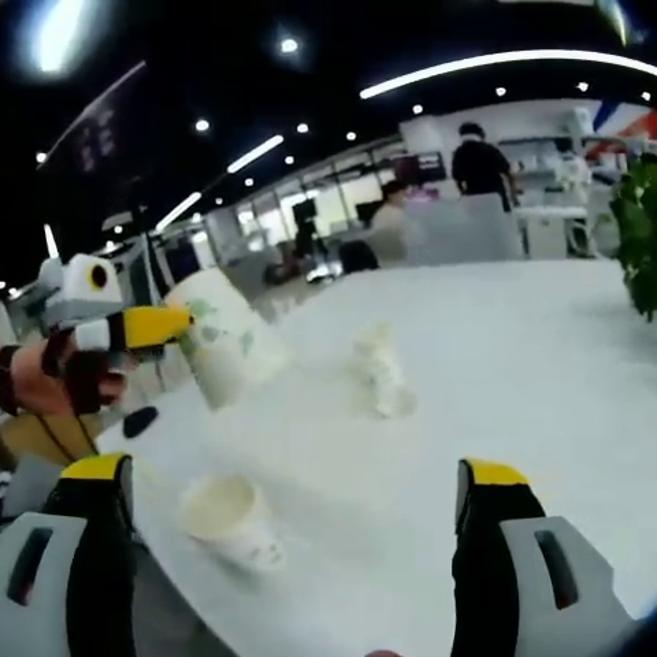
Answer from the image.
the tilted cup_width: 58 millimetres
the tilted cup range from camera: 183 millimetres
